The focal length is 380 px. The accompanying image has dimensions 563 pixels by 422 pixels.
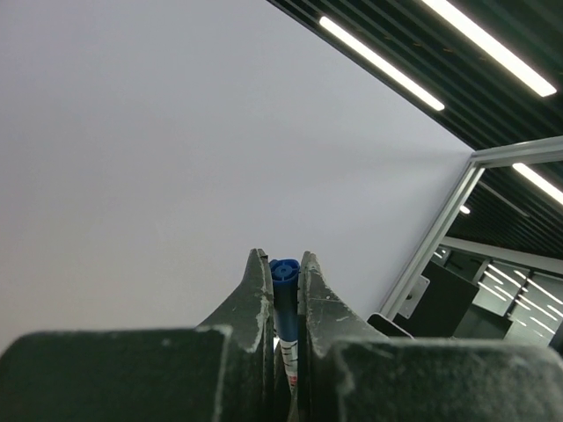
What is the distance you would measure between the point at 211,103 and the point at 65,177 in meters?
0.322

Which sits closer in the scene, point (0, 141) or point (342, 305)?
point (342, 305)

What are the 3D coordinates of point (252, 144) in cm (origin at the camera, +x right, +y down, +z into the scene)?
(-5.9, -13.8, 79.1)

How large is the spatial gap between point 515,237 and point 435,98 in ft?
8.304

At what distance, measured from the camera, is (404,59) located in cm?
275.5

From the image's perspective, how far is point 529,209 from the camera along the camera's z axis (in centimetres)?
377.6

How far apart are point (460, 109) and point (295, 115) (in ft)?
8.273

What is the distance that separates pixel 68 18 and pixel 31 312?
581 millimetres

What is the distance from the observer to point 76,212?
75.6cm

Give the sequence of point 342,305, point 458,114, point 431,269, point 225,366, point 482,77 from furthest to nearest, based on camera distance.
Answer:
point 458,114 → point 482,77 → point 431,269 → point 342,305 → point 225,366

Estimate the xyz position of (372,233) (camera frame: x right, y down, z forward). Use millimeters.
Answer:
(200, 49, 830)

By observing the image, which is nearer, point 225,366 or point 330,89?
point 225,366

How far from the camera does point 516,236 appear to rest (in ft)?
14.516

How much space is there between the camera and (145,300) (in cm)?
77.7

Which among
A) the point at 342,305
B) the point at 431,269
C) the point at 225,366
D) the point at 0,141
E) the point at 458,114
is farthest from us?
the point at 458,114

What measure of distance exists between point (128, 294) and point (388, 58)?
2696 mm

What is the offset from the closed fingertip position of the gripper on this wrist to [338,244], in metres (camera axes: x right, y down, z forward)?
(0.120, 0.054, 0.672)

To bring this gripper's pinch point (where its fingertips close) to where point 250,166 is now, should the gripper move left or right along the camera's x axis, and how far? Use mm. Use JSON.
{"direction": "left", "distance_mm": 67}

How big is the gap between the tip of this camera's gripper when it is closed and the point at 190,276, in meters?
0.675

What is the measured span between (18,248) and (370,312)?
0.735 metres

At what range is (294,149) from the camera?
80.2 centimetres

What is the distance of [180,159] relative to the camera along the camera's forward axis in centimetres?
77.6

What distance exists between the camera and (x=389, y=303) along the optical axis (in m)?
0.831

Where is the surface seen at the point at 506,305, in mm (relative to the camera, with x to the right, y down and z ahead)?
(2823, 1187, 4678)

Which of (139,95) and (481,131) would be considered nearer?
(139,95)

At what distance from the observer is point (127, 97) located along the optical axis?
2.489 ft

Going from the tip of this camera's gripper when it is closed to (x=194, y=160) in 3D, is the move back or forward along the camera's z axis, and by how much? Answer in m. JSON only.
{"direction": "forward", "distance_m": 0.630}
